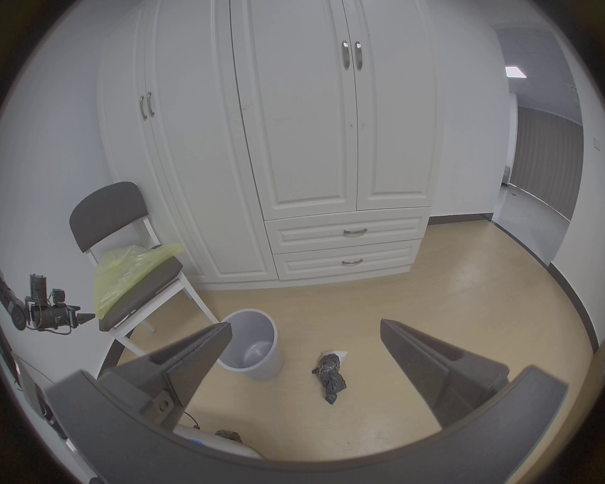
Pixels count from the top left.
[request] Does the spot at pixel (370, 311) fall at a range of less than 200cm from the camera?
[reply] yes
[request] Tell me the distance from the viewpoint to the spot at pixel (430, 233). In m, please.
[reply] 1.228m
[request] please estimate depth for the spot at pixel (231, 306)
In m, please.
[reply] 0.853m
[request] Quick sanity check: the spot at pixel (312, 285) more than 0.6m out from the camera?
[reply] yes
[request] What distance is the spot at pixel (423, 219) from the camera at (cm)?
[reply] 69.2cm
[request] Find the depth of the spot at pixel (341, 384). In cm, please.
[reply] 45.0cm
